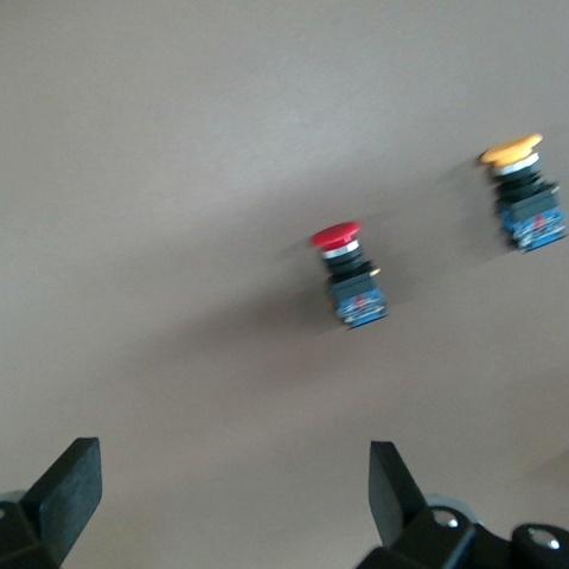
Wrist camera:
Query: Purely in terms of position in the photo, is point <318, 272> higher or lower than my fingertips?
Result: Point <318, 272> is higher in the photo.
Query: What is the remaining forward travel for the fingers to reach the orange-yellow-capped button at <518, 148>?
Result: The orange-yellow-capped button at <518, 148> is 178 millimeters ahead.
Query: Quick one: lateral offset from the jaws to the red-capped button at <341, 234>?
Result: For the red-capped button at <341, 234>: 67 millimeters right.
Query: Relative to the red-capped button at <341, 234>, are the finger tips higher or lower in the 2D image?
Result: The finger tips are lower in the 2D image.
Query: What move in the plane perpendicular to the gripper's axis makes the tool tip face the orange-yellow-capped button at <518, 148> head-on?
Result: 191 millimeters right and 139 millimeters up in the end effector's frame.
